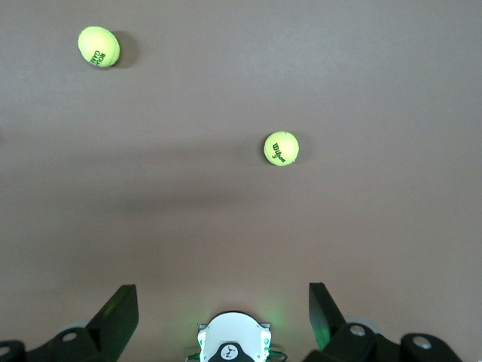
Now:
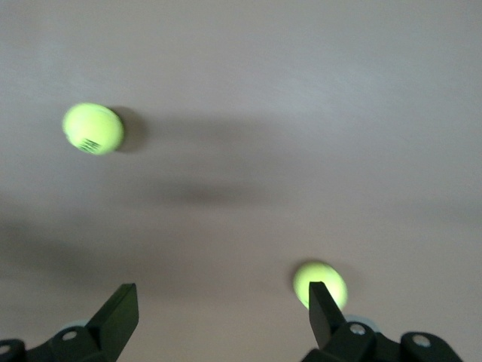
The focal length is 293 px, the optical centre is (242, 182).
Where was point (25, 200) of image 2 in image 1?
[55, 118]
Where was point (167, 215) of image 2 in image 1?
[164, 112]
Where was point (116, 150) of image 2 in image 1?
[119, 67]
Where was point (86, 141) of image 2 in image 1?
[96, 52]
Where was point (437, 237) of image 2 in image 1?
[362, 100]
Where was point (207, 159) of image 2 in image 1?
[187, 63]
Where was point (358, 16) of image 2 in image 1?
out of view
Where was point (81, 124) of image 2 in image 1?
[93, 40]
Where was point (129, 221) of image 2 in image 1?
[136, 122]
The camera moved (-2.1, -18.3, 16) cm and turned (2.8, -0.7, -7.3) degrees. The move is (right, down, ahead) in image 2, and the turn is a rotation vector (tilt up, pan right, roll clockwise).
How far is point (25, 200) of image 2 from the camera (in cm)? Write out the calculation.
Match in image 1: (55, 118)
Lens distortion: small
Corrected for the turn = (55, 118) rotated by (-2.8, 0.7, 7.3) degrees = (71, 111)
Disparity in y = 111 - 200 = -89 px
Pixels from centre = 111 - 182 = -71 px
Depth = (focal length * move down - pixels from centre * move ahead) / disparity = (293 * (-18.3) - (-71) * 16) / (-89) = (-5361.9 - (-1136)) / (-89) = -4225.9 / (-89) = 47.5 cm
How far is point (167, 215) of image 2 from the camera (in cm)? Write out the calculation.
Match in image 1: (164, 112)
Lens distortion: small
Corrected for the turn = (164, 112) rotated by (-2.8, 0.7, 7.3) degrees = (177, 118)
Disparity in y = 118 - 215 = -97 px
Pixels from centre = 118 - 182 = -64 px
Depth = (focal length * move down - pixels from centre * move ahead) / disparity = (293 * (-18.3) - (-64) * 16) / (-97) = (-5361.9 - (-1024)) / (-97) = -4337.9 / (-97) = 44.7 cm
